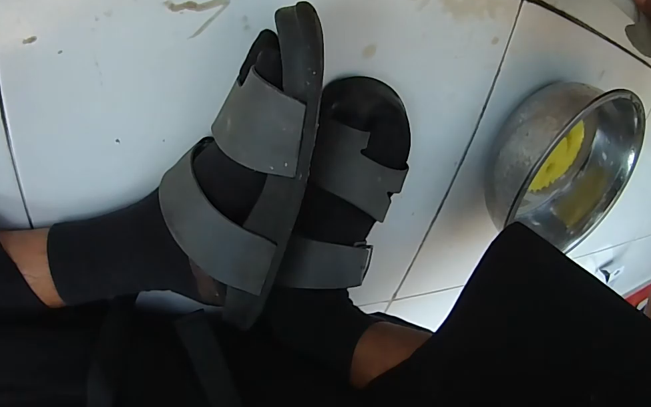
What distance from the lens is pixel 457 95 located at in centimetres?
34.8

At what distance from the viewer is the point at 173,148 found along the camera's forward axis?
0.280m

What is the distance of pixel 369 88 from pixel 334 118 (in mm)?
34

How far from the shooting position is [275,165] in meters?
0.212

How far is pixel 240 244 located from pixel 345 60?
0.150m

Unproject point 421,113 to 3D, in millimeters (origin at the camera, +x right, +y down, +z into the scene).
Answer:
(83, -78, 344)

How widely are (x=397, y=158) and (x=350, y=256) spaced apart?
0.292ft

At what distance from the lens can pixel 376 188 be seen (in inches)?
12.23

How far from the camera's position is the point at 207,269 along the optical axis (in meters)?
0.266

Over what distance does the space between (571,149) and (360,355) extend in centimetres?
31.9

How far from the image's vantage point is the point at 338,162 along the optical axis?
29.1 centimetres

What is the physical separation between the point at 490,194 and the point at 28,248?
1.363ft

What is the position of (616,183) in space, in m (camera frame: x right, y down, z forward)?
(0.368, -0.030, 0.424)

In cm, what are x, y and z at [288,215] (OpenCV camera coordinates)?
(-2.1, 0.7, 23.6)

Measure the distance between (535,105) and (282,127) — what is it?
0.870 ft

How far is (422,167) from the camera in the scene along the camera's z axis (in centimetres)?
38.6

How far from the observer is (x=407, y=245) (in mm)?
479

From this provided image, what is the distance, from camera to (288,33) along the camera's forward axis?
0.180 m
